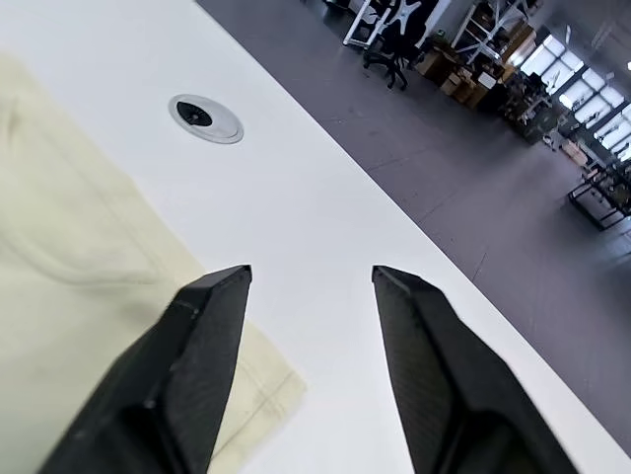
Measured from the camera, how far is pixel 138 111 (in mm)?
217

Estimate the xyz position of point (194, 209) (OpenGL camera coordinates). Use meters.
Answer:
(-0.077, 0.028, -0.191)

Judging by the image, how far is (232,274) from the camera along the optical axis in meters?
0.091

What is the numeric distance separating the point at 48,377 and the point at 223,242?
10.2 centimetres

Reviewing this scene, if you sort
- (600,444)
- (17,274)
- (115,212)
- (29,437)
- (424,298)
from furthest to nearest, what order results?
(600,444) > (115,212) > (17,274) > (29,437) > (424,298)

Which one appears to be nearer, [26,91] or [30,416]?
[30,416]

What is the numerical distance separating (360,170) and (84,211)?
25.5 centimetres

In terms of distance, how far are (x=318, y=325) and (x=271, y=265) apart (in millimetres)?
49

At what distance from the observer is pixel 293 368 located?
0.161 metres

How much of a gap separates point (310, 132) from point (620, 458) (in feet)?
1.408

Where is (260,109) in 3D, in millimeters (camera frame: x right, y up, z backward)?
(-54, 145, -301)

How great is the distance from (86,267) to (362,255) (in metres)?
0.181

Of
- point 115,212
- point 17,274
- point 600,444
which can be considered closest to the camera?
point 17,274

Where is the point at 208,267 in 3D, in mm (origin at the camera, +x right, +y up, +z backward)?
(-61, -8, -172)

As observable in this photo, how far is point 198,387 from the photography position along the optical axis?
0.063 m

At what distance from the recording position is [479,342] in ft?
0.203

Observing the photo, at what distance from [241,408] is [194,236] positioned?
9.9cm

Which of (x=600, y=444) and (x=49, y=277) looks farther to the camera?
(x=600, y=444)

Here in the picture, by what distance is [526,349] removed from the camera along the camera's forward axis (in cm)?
28.2

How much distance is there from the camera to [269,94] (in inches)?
12.97

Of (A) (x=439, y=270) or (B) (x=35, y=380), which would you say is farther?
(A) (x=439, y=270)

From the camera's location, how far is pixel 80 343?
0.397ft

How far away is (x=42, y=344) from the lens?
114 millimetres
